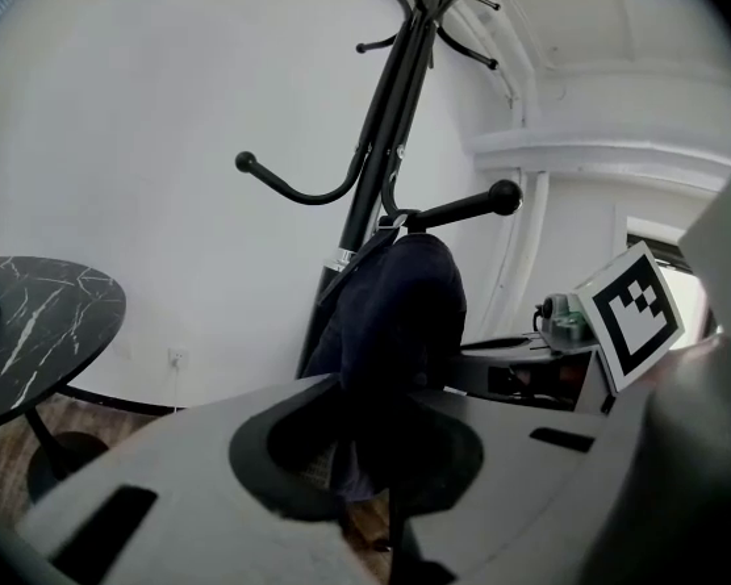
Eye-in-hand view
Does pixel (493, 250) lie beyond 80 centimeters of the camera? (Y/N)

Y.

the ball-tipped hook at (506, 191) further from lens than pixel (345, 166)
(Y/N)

N.

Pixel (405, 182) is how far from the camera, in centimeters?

97.9 centimeters.

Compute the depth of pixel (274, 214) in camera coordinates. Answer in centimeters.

68.1 centimeters.

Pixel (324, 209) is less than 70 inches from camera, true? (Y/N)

Y.

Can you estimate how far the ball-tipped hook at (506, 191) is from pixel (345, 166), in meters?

0.854 meters.

